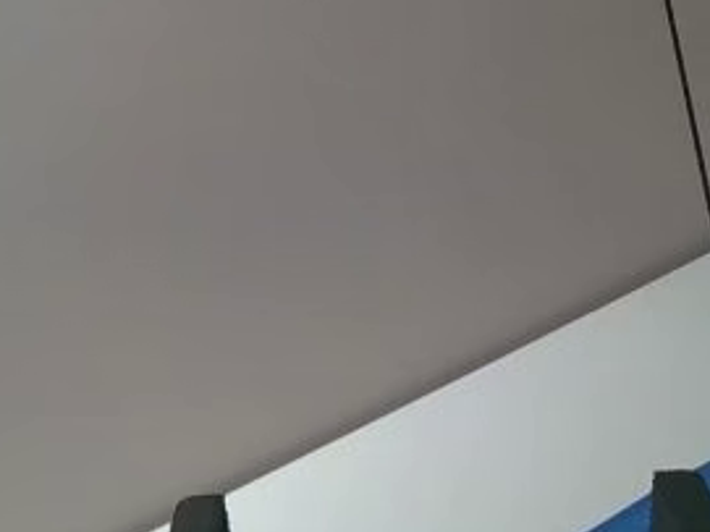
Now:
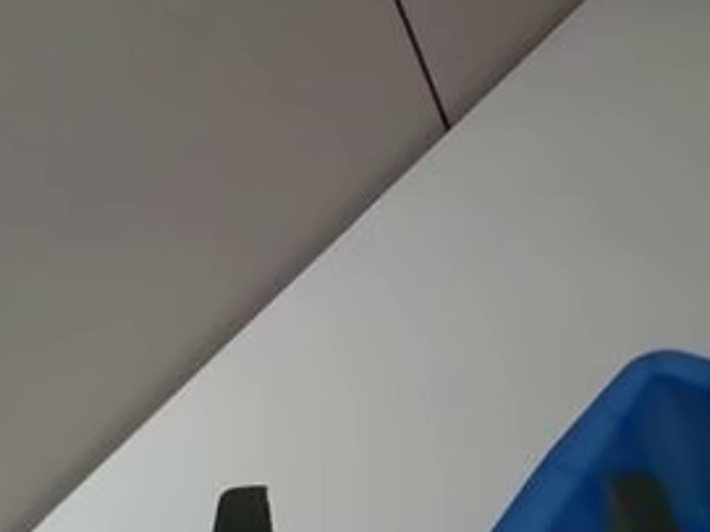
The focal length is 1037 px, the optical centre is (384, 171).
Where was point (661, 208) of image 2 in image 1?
out of view
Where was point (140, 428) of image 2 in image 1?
[381, 417]
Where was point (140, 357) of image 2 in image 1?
[395, 359]
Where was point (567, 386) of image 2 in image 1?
out of view
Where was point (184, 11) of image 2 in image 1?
[498, 90]
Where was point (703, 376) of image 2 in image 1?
out of view
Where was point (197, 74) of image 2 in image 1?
[497, 143]
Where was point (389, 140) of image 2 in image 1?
[656, 241]
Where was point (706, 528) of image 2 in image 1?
out of view
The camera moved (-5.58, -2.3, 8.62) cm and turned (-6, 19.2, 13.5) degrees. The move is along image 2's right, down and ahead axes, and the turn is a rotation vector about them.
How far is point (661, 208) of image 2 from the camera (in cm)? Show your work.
Match in image 1: out of view, so can't triangulate
Estimated depth: about 48.8 cm
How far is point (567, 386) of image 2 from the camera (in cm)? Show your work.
Match in image 1: out of view, so can't triangulate
Estimated depth: about 41.8 cm
